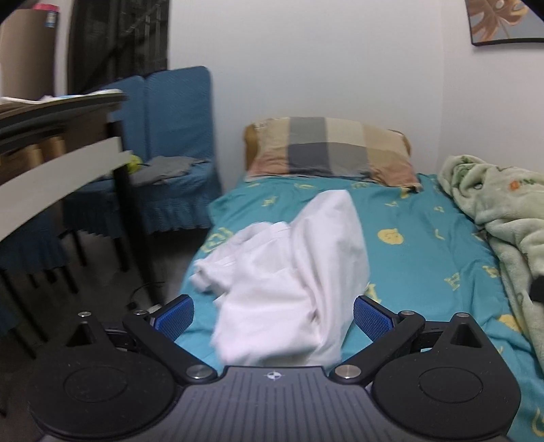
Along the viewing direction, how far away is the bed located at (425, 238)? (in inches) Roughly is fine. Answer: 22 inches or so.
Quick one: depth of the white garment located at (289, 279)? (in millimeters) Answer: That's 302 millimeters.
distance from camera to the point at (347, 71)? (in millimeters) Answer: About 1089 millimeters from the camera.
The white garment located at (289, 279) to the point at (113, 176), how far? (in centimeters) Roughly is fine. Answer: Around 65 centimeters.
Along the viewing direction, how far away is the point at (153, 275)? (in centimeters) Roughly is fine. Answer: Maybe 85 centimeters.
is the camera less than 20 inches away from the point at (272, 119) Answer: No.
